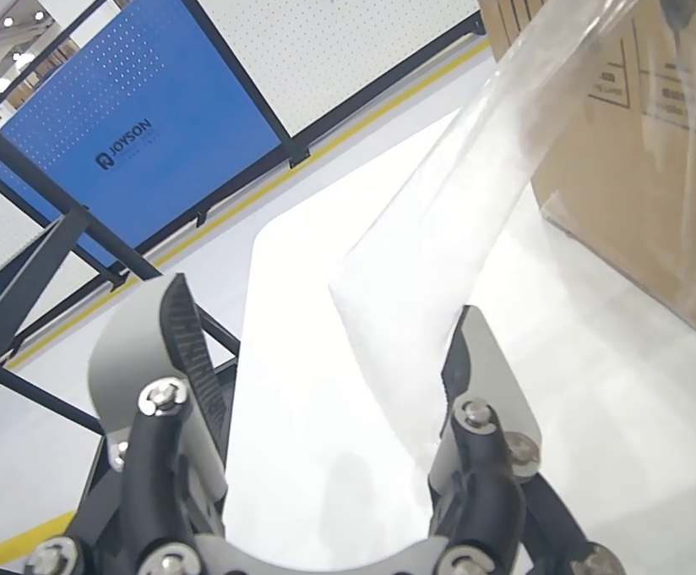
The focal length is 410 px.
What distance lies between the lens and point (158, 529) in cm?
6.3

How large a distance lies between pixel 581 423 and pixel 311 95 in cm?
230.4

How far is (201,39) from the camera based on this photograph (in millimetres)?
1928

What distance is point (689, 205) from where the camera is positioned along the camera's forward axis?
0.146 meters

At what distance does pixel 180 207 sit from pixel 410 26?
1598 millimetres

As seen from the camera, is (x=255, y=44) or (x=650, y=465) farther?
(x=255, y=44)

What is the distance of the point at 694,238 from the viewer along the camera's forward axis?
0.499 ft

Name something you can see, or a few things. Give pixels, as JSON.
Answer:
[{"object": "clear tape strip", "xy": [527, 115]}]

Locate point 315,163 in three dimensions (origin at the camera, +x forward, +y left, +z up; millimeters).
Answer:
(2215, 175, 672)

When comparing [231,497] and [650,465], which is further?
[231,497]

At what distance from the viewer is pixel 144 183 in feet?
7.499

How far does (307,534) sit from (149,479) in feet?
0.569

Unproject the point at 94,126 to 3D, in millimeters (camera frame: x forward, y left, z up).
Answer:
(2048, 1342, 858)

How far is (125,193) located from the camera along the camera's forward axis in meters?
2.290

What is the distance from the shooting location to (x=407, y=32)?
2098 millimetres

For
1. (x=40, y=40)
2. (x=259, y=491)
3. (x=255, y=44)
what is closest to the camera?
(x=259, y=491)

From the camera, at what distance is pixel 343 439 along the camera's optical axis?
242 mm
